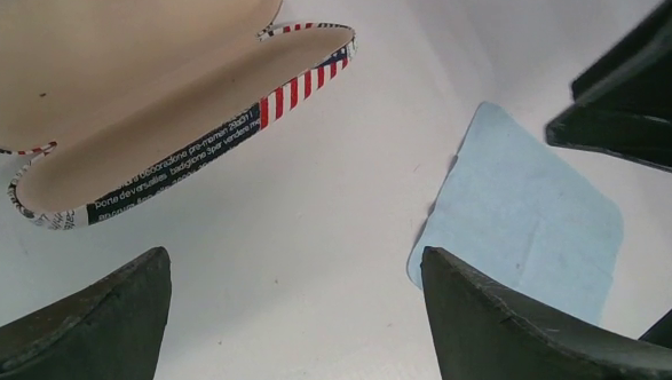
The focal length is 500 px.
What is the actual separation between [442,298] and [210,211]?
0.13 m

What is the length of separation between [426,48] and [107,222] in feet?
0.69

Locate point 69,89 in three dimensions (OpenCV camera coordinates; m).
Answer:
(-0.112, -0.042, 0.201)

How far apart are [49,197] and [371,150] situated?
0.527ft

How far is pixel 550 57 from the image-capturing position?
35.9 cm

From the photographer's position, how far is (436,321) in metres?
0.14

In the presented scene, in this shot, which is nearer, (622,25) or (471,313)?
(471,313)

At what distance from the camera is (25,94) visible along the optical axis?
0.19m

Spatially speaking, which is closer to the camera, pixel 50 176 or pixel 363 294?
pixel 50 176

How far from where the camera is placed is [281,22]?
0.27m

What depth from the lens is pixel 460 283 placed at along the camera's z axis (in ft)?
0.38

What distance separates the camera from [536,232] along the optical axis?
0.31 meters

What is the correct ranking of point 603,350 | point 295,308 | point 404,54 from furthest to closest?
point 404,54, point 295,308, point 603,350

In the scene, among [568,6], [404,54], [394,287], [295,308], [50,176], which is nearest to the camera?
[50,176]

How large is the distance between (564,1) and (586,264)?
0.656 feet

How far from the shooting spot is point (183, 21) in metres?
0.22

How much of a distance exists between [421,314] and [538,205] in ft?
0.38

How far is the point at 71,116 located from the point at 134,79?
0.107ft

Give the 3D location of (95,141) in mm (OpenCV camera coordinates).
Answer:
(-100, -20, 200)

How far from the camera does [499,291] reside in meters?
0.11

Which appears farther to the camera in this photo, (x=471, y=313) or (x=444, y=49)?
(x=444, y=49)

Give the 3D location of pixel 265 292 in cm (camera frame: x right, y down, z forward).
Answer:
(-3.3, 4.7, 22.4)

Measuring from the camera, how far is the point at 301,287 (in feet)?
0.76
